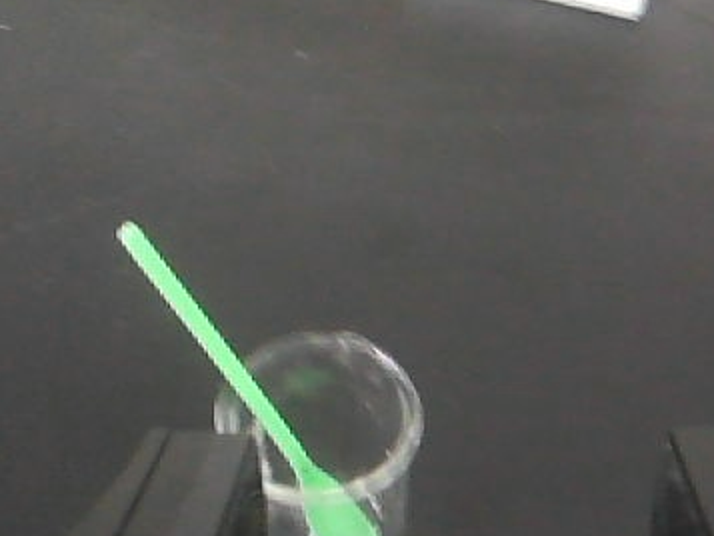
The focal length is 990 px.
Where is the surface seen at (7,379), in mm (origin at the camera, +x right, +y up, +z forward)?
(-110, -35, 329)

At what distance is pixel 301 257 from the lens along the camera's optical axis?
1.216ft

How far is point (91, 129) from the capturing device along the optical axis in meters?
0.42

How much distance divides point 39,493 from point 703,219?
0.865 ft

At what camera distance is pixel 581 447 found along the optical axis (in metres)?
0.31

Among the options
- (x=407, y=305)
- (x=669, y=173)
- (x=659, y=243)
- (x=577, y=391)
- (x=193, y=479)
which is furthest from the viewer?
(x=669, y=173)

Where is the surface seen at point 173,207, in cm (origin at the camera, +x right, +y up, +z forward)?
(-7.0, 2.4, 38.9)

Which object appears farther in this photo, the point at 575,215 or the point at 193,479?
the point at 575,215

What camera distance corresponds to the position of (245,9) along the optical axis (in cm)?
49.2

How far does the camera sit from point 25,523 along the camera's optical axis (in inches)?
11.55

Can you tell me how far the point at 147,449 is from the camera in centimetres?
11.5

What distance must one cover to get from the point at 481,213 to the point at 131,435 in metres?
0.16

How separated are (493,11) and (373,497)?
327 mm

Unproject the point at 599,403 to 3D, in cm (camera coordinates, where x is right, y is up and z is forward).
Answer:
(8.1, -4.5, 32.5)

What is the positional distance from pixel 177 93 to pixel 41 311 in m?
0.13

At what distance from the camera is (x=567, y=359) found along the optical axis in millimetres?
338

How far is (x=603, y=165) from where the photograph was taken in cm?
41.5

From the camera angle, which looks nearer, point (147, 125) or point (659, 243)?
point (659, 243)

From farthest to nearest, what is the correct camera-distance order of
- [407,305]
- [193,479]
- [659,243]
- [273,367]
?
[659,243], [407,305], [273,367], [193,479]

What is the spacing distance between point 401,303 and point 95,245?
0.374 ft

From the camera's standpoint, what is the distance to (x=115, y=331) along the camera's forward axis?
344mm

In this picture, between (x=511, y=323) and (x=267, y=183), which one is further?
(x=267, y=183)

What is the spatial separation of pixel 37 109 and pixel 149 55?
59 millimetres
